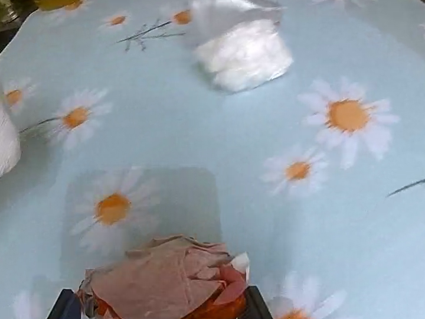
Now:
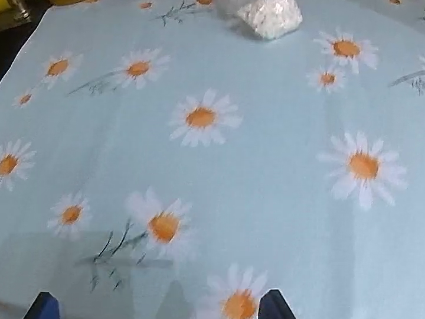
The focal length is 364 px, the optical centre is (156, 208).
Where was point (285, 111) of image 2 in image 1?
[216, 221]
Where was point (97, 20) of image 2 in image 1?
[65, 37]
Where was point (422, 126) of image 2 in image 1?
[419, 278]
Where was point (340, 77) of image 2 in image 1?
[318, 170]
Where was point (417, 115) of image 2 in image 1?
[418, 255]
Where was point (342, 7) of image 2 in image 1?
[364, 40]
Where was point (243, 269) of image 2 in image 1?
out of view
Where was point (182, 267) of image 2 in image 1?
out of view
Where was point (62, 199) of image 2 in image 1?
out of view
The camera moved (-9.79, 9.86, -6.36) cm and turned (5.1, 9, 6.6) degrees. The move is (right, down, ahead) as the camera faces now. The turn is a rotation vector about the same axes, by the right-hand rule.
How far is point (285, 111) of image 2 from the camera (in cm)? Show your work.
Same point in image 1: (216, 221)
Lens distortion: too large to triangulate
Depth by eye: about 26.5 cm
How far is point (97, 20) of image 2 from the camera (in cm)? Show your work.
Same point in image 1: (65, 37)
Lens distortion: too large to triangulate
Depth by eye: about 41.1 cm
